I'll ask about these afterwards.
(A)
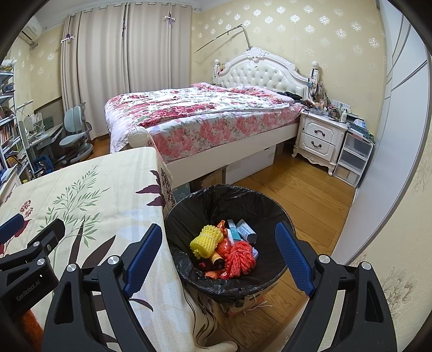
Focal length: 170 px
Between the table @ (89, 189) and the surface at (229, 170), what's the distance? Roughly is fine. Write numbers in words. one hundred two centimetres
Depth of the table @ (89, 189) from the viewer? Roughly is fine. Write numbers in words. twenty-nine centimetres
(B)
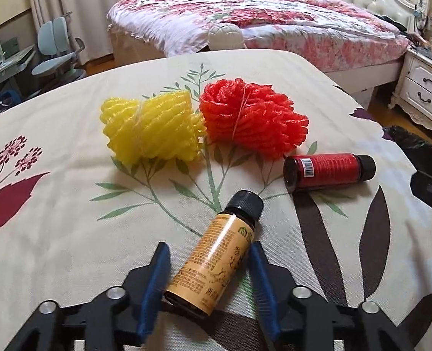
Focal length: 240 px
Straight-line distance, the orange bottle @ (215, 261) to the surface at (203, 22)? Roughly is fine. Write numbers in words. sixty-seven centimetres
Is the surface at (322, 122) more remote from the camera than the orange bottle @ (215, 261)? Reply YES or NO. YES
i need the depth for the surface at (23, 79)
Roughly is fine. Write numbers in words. one hundred seventy-seven centimetres
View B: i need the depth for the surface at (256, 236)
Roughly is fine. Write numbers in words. thirteen centimetres
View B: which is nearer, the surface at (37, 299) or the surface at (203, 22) the surface at (37, 299)
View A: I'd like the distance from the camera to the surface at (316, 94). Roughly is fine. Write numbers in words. one hundred fifty-four centimetres
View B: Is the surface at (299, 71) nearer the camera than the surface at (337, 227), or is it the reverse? the surface at (337, 227)
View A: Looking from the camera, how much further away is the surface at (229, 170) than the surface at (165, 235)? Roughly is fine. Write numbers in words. one hundred centimetres
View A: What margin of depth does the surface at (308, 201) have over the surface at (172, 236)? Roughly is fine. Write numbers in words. eighty-seven centimetres
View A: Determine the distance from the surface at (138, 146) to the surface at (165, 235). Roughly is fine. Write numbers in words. fifty-two centimetres
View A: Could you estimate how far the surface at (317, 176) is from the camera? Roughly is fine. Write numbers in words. one hundred forty-seven centimetres
